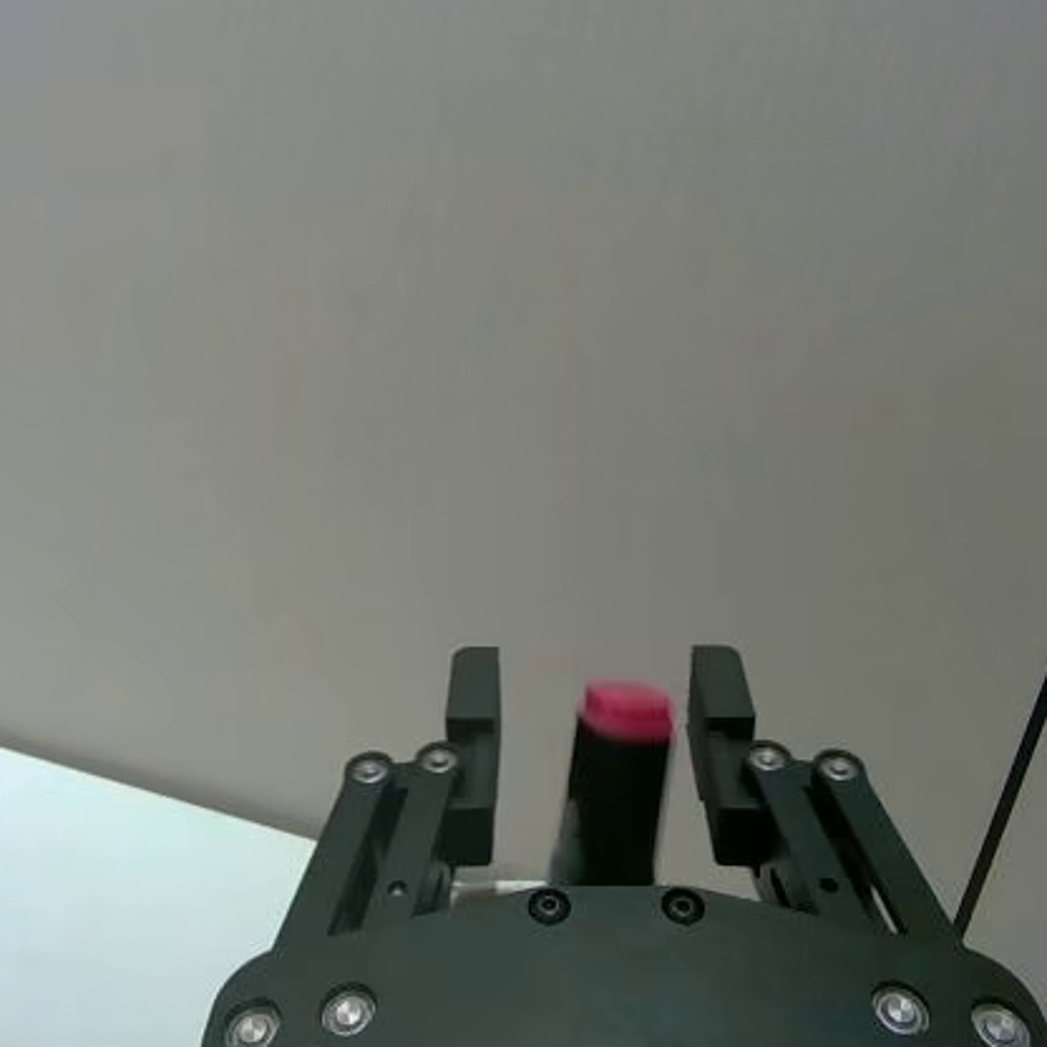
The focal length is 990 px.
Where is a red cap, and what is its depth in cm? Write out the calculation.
Position in the image: (625, 713)
Opposite edges: (582, 712), (670, 712)
Apparent size = 670 - 582 = 88 px
True size ~ 1.4 cm
Depth = focal length * true size / apparent size = 990 * 1.4 / 88 = 15.8 cm
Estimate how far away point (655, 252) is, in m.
0.264
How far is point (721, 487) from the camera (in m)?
0.279
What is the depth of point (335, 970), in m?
0.111
